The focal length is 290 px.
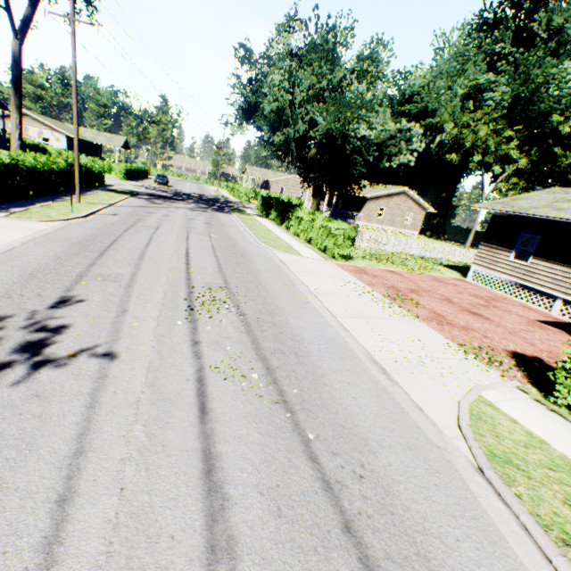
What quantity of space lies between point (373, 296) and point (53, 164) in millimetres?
20943

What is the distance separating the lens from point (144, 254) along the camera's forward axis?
10438mm

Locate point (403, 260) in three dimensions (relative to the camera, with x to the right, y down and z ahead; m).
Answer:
(8.77, -1.82, 21.19)

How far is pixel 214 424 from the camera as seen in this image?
156 inches

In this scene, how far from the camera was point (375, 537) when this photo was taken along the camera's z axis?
2998mm

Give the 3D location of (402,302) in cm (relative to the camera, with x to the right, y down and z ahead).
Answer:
(457, 64, 1113)

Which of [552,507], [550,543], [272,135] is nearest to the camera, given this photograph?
[550,543]

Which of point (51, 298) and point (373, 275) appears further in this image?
point (373, 275)

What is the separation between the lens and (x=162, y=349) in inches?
210

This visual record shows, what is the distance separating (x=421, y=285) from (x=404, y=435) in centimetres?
1156

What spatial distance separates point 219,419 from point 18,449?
2201 millimetres

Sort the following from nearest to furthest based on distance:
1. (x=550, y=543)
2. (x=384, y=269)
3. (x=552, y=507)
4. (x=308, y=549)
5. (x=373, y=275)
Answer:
(x=308, y=549) → (x=550, y=543) → (x=552, y=507) → (x=373, y=275) → (x=384, y=269)

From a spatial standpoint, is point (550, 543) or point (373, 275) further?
point (373, 275)

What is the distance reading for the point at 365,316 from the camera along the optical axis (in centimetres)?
881

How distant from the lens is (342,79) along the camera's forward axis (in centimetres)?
1936

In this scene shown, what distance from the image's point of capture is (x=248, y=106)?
2077cm

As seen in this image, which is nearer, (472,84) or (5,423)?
(5,423)

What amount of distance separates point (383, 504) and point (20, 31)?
93.5 ft

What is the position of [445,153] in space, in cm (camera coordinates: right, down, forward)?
(2708, -2241, 4828)

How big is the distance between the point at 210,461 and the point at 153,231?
515 inches

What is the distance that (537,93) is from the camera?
33938 mm

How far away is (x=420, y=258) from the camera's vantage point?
24172mm

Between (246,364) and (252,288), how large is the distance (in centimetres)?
418
